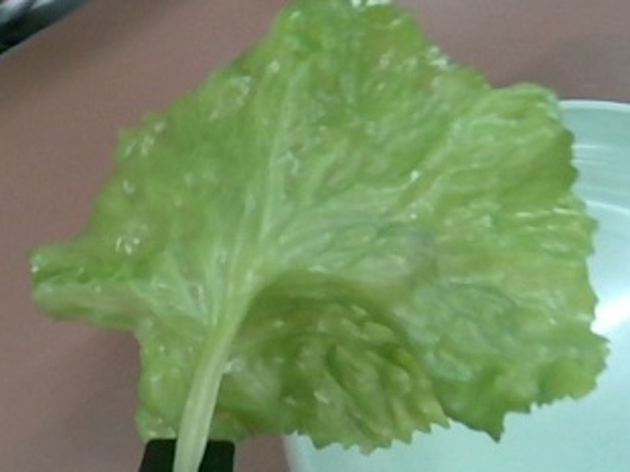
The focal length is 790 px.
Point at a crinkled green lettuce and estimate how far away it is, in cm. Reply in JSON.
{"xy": [337, 246], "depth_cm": 15.5}
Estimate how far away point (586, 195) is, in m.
0.285
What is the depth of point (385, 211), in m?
0.157
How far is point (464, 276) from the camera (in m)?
0.158
